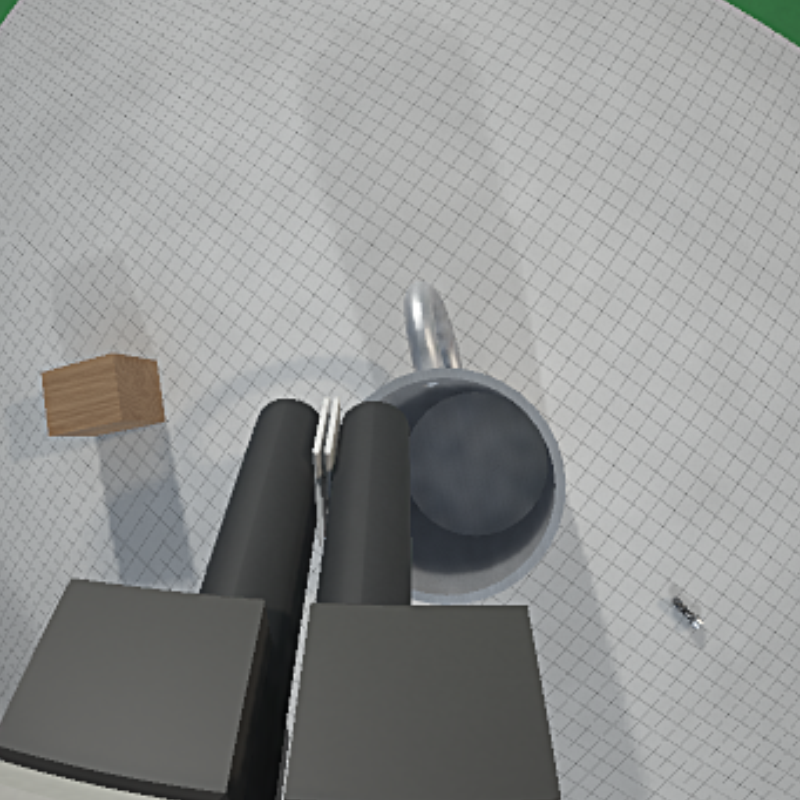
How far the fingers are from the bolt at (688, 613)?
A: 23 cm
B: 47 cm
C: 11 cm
A
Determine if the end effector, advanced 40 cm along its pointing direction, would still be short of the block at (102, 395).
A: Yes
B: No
B
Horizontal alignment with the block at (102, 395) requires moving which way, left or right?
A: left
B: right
A
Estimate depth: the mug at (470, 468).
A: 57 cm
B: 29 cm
B
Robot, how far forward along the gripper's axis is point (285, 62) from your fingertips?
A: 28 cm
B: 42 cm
A
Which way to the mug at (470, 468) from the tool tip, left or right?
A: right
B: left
A
